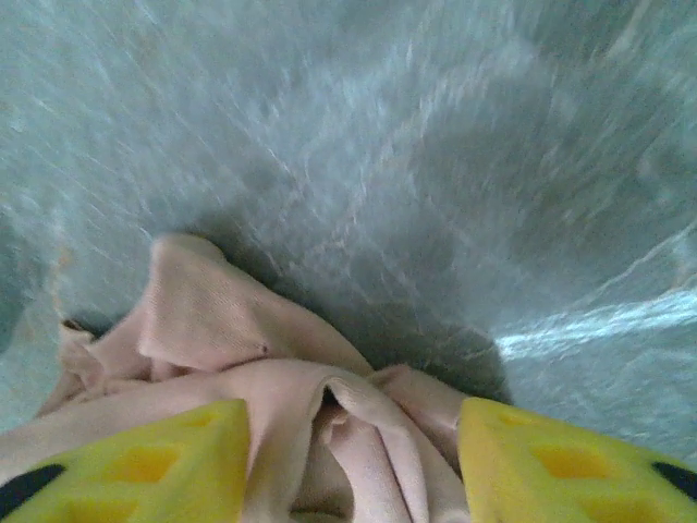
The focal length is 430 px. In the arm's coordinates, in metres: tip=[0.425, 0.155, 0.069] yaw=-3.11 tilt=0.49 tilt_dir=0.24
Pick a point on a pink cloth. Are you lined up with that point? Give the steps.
Pink cloth: at (366, 457)
Spot straight below the gripper: (427, 299)
Offset right in the picture: about -0.004 m
Offset up in the picture: about -0.038 m
Picture right, in the arm's axes = (cos(yaw), sin(yaw)) = (cos(-3.11), sin(-3.11)) = (-1.000, -0.032)
Picture up, in the arm's axes = (-sin(yaw), cos(yaw)) = (0.032, -1.000)
Move = offset right * picture right + offset up * picture up = -0.004 * (-1.000, -0.032) + (-0.038) * (0.032, -1.000) = (0.003, 0.038) m
Target = tip + move = (0.425, 0.155) + (0.003, 0.038) = (0.428, 0.193) m
Distance to move = sqrt(0.003^2 + 0.038^2) = 0.038 m
Lined up (within 0.02 m)? 0.038 >= 0.02, so no
